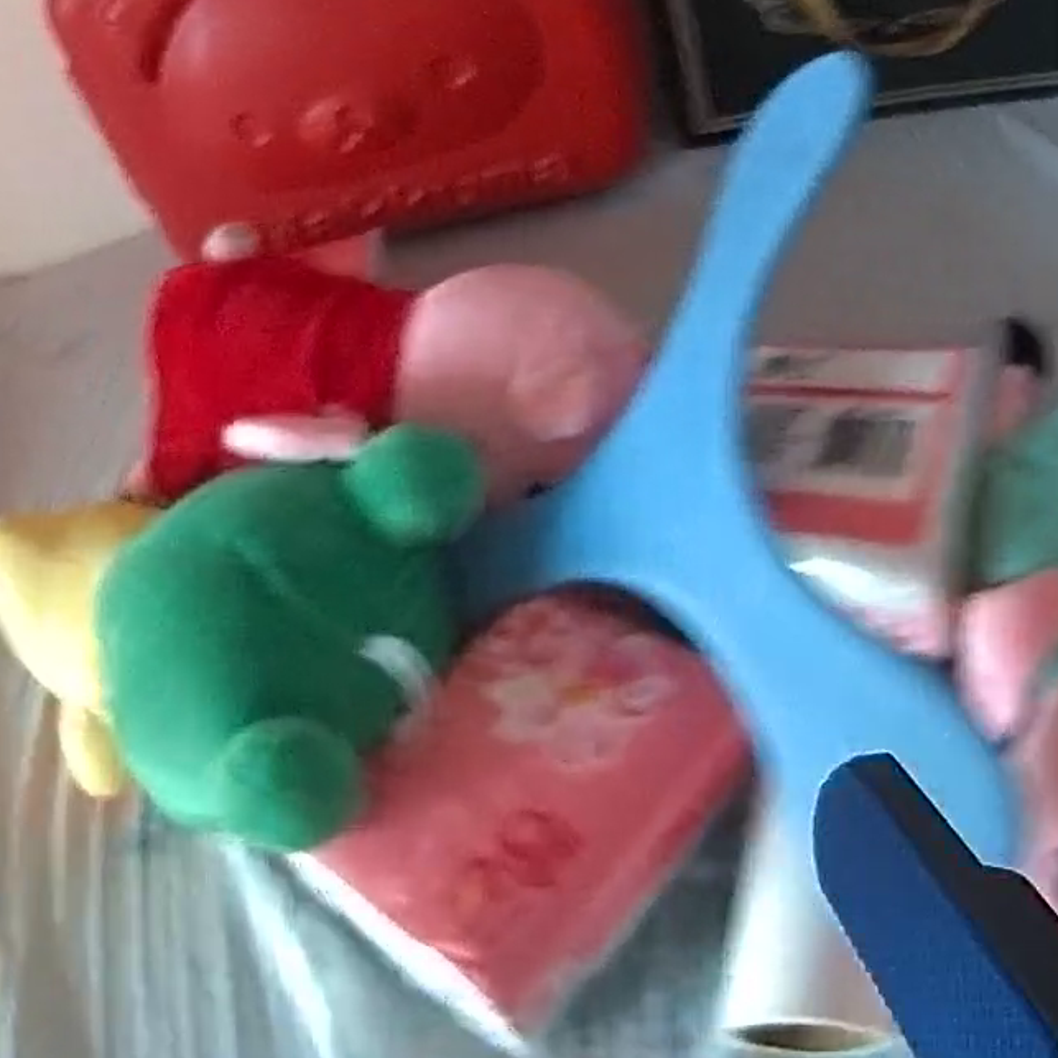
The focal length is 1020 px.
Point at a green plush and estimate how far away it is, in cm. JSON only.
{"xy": [267, 629], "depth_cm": 26.0}
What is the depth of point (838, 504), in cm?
24.8
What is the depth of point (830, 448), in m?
0.259
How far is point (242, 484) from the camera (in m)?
0.286
